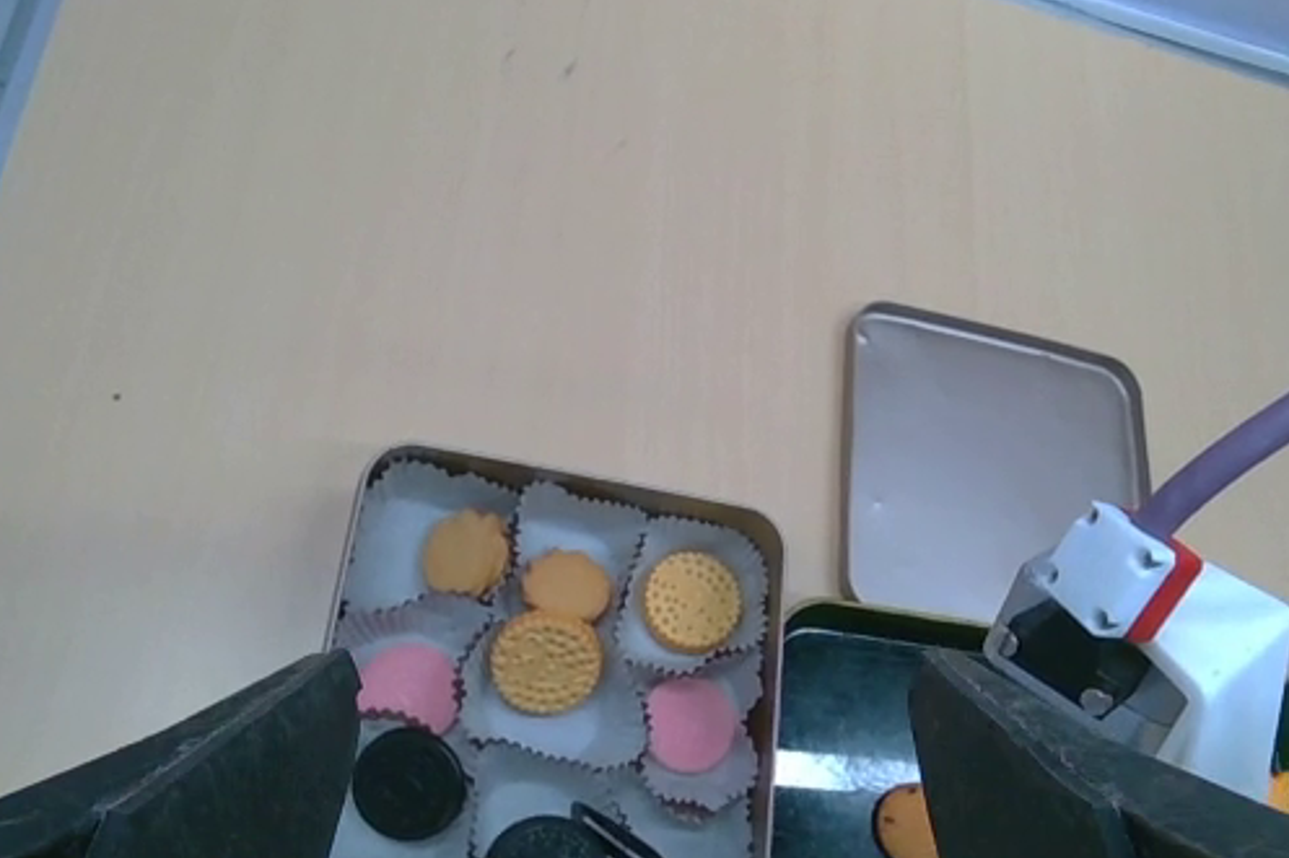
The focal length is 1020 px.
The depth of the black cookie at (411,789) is 16.0 inches.
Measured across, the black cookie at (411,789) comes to 1.7 inches.
